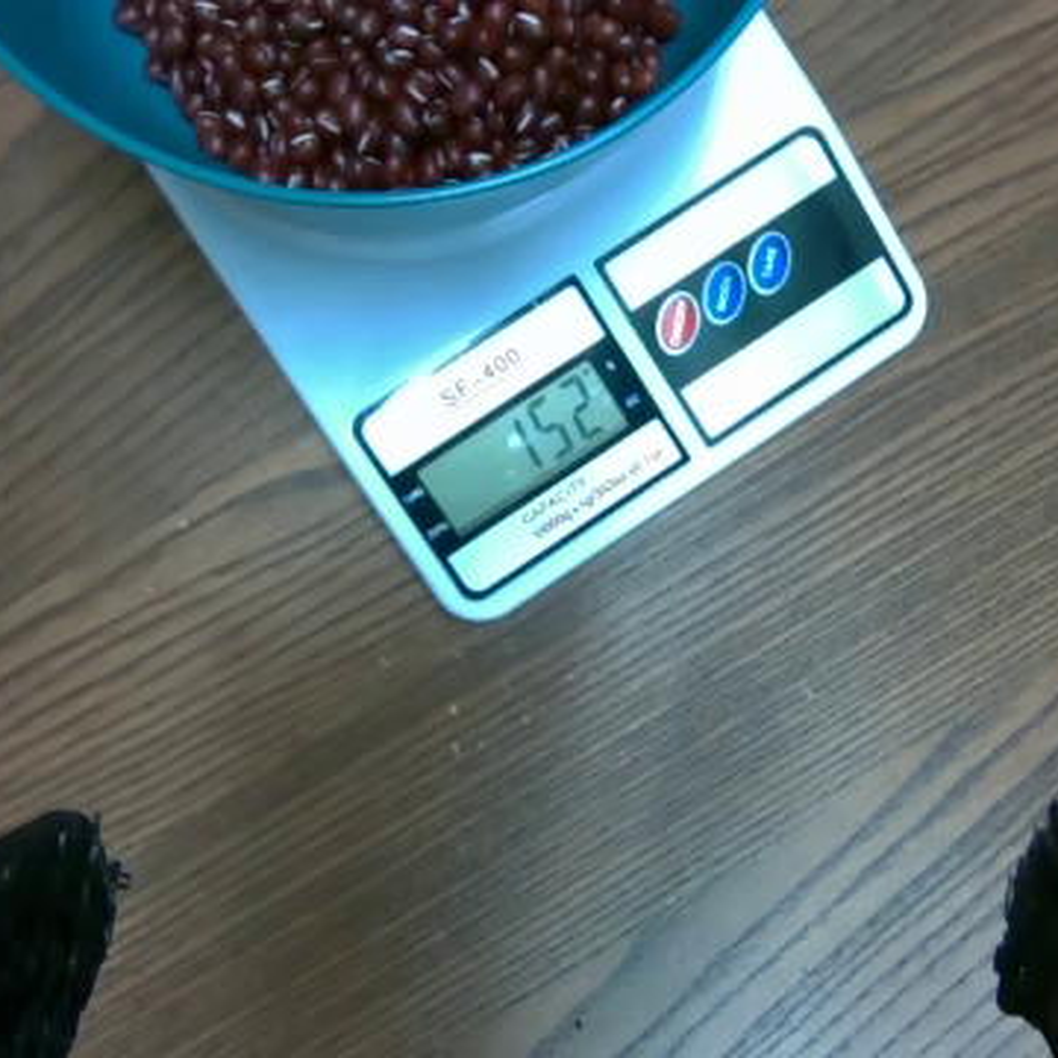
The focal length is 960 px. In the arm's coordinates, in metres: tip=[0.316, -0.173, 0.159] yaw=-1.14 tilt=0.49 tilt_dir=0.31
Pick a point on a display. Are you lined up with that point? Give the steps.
Display: pixel (562, 421)
Spot straight below the gripper: (534, 671)
Error right in the picture ≈ 0.005 m
Error up in the picture ≈ 0.067 m
Picture right, in the arm's axes = (cos(yaw), sin(yaw)) = (cos(-1.14), sin(-1.14)) = (0.418, -0.909)
Picture up, in the arm's axes = (-sin(yaw), cos(yaw)) = (0.909, 0.418)
Move = error right × picture right + error up × picture up = 0.005 × (0.418, -0.909) + 0.067 × (0.909, 0.418) = (0.063, 0.023) m
New position = tip + move = (0.316, -0.173) + (0.063, 0.023) = (0.379, -0.150) m
Length of the move = √(0.063² + 0.023²) = 0.067 m
Lined up (within 0.02 m)? 0.067 ≥ 0.02, so no
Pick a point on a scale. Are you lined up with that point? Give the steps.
Scale: pixel (545, 357)
Spot straight below the gripper: (534, 671)
Error right in the picture ≈ 0.000 m
Error up in the picture ≈ 0.082 m
Picture right, in the arm's axes = (cos(yaw), sin(yaw)) = (cos(-1.14), sin(-1.14)) = (0.418, -0.909)
Picture up, in the arm's axes = (-sin(yaw), cos(yaw)) = (0.909, 0.418)
Move = error right × picture right + error up × picture up = 0.000 × (0.418, -0.909) + 0.082 × (0.909, 0.418) = (0.075, 0.034) m
New position = tip + move = (0.316, -0.173) + (0.075, 0.034) = (0.391, -0.139) m
Length of the move = √(0.075² + 0.034²) = 0.082 m
Lined up (within 0.02 m)? 0.082 ≥ 0.02, so no
